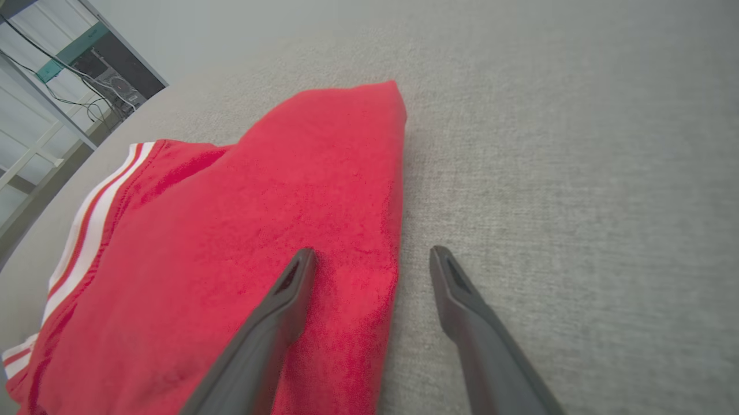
Query: depth of point 662,261
Result: About 7.7cm from the camera.
Query: What's the 3D distance point 662,261 to point 656,161?
Result: Just about 3.8cm.
Query: From the camera, how far is point 664,388?
Result: It's roughly 6.3cm from the lens.
Query: Depth to point 644,363, please.
Result: Estimated at 6.7cm.
Query: Estimate, in the real 3D scene, the distance from point 644,363 to point 664,388.
Result: About 0.6cm, straight-line.
